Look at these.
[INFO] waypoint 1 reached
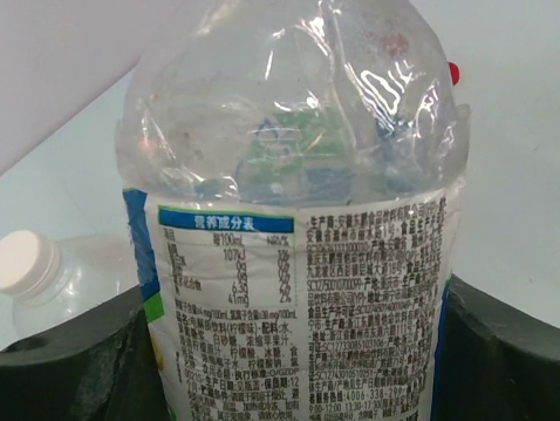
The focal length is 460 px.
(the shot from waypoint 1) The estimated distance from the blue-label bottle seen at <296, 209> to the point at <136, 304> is 5 centimetres.
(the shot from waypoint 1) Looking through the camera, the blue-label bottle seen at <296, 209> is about 7 centimetres away.
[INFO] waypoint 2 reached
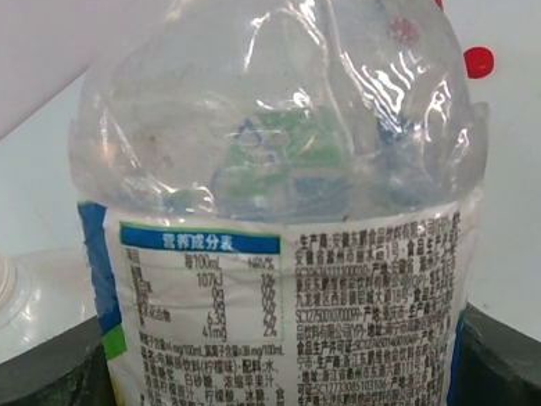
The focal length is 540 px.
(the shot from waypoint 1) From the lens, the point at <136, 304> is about 10 centimetres away.
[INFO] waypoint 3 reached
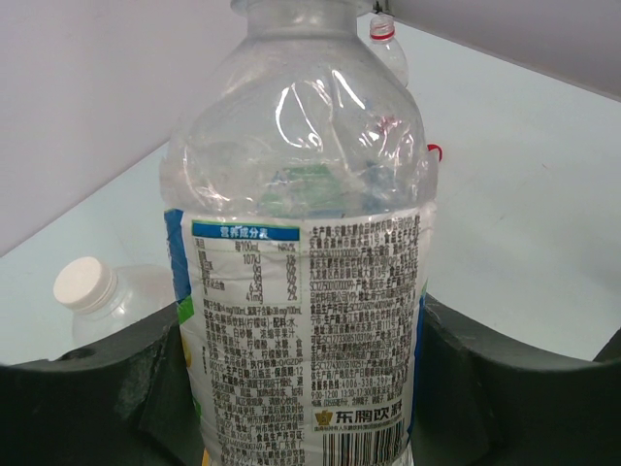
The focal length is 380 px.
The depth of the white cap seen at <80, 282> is 27 centimetres.
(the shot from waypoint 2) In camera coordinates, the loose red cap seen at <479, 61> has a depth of 52 centimetres.
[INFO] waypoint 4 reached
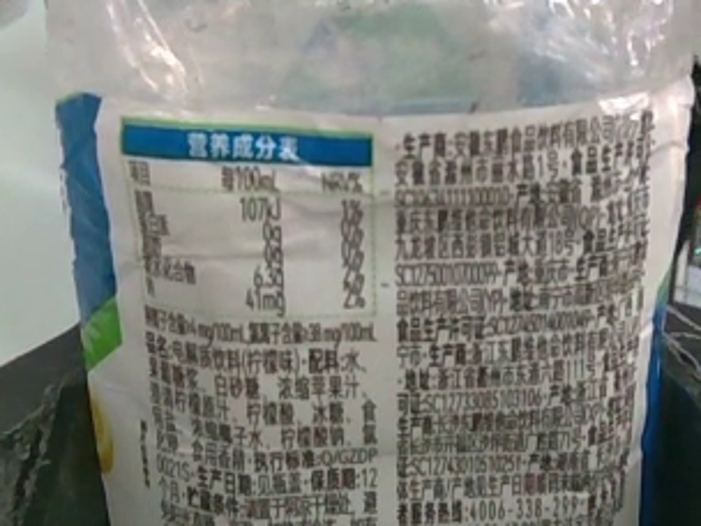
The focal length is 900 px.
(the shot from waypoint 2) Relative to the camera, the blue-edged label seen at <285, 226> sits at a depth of 7 centimetres.
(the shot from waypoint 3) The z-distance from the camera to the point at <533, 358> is 7 centimetres.
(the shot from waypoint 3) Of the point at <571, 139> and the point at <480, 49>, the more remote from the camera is the point at <480, 49>.
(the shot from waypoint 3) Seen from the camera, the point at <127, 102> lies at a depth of 63 centimetres.
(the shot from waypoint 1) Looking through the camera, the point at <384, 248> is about 7 centimetres away.
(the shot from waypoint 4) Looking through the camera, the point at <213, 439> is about 9 centimetres away.
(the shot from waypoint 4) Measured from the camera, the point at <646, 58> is 8 centimetres away.
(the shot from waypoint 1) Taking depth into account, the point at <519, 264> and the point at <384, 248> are 39 centimetres apart.
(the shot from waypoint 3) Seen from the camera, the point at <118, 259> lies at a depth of 58 centimetres.
